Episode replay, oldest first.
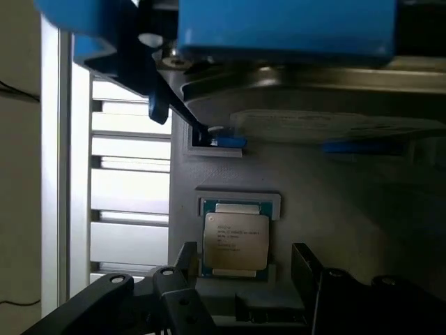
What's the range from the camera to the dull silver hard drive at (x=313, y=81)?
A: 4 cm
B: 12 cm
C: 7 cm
A
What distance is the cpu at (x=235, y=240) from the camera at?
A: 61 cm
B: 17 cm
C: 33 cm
B
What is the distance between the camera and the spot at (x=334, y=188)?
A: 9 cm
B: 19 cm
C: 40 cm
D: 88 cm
B
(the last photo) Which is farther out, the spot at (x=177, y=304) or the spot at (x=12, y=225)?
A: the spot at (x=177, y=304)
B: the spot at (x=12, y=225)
B
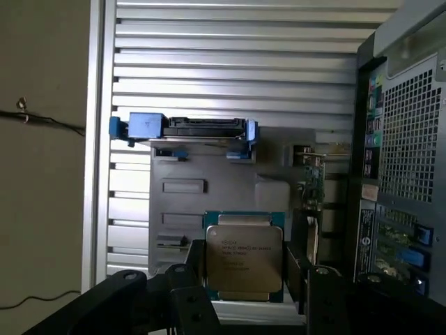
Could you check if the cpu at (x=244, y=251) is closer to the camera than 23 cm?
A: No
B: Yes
B
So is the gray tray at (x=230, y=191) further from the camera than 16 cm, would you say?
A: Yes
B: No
A
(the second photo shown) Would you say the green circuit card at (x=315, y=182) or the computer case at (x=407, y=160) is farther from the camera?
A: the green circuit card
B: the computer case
A
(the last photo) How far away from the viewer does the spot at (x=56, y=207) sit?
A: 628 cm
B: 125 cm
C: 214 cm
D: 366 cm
B
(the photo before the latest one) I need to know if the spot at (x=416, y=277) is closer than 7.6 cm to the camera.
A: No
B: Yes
A
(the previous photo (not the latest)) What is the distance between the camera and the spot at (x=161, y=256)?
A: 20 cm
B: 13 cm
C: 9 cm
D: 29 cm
A
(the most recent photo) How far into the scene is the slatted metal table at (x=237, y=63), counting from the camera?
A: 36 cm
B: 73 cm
A
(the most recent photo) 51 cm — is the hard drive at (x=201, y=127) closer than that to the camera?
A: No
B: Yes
B
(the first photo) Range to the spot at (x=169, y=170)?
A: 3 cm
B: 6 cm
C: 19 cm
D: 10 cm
C
